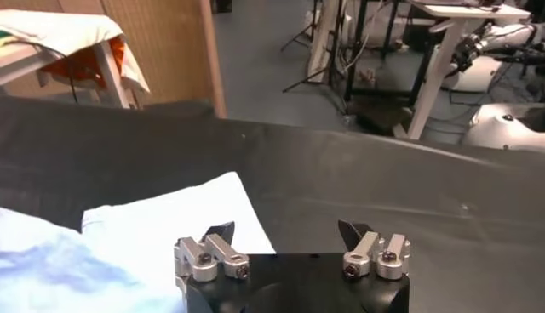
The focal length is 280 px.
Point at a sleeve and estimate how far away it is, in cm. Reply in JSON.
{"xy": [171, 223], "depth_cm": 28.7}
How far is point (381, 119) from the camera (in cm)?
196.9
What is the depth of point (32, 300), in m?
0.226
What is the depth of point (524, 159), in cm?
36.9
